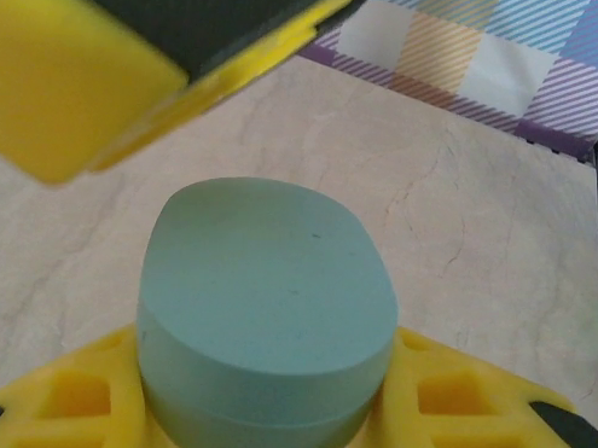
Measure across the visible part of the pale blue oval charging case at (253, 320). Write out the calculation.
True size: about 3.6 cm
Endpoints: (138, 320), (396, 320)
Size in the image = 396 - 138 = 258 px
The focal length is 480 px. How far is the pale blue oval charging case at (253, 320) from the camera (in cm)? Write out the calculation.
Depth = focal length * true size / size in the image = 480 * 3.6 / 258 = 6.7 cm
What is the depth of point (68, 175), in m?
0.073
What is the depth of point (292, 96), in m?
0.550
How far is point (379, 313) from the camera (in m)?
0.067
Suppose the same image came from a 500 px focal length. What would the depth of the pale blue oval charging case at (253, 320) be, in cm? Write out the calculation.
Depth = focal length * true size / size in the image = 500 * 3.6 / 258 = 7.0 cm
